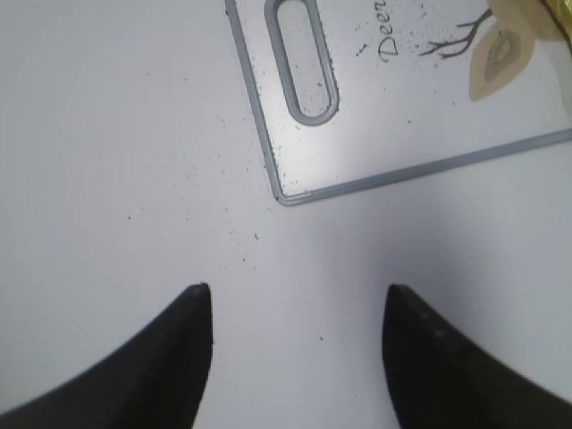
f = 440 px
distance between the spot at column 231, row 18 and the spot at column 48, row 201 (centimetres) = 21.7
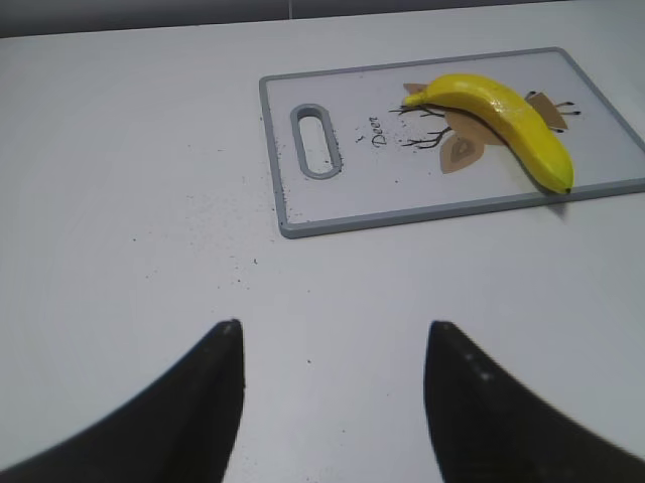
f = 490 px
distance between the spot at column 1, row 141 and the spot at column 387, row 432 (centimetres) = 45.8
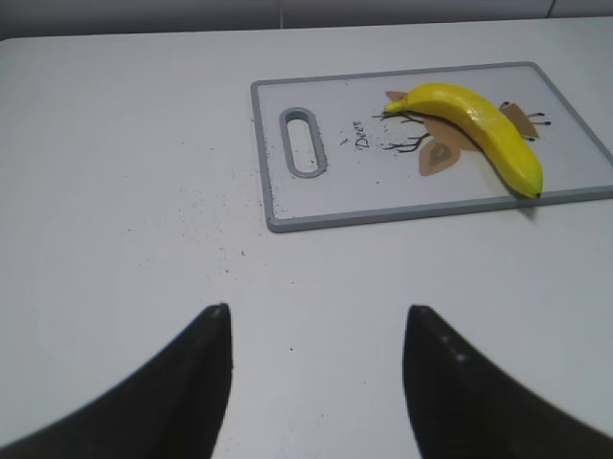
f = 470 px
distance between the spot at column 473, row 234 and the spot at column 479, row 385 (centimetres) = 37.3
